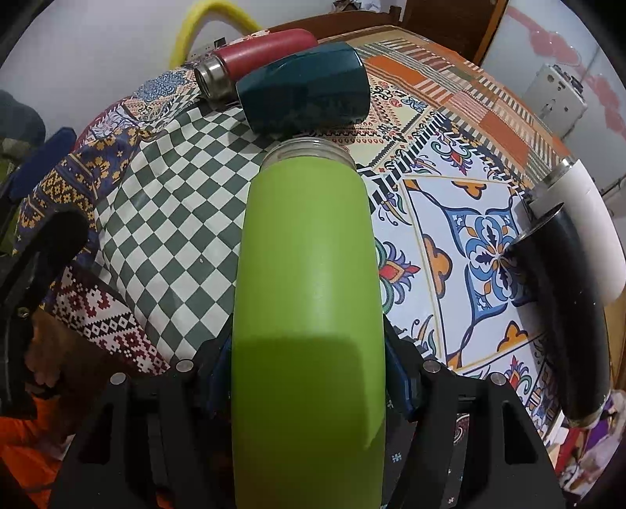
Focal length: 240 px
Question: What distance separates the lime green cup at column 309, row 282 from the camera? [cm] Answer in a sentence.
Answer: That's 8.2 cm.

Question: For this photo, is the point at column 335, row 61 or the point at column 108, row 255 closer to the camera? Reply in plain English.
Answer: The point at column 335, row 61, by the look of it.

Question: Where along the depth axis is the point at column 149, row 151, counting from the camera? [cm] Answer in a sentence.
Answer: I'd say 15.4 cm.

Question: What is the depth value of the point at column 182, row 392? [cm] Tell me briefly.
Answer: Looks like 6.0 cm.

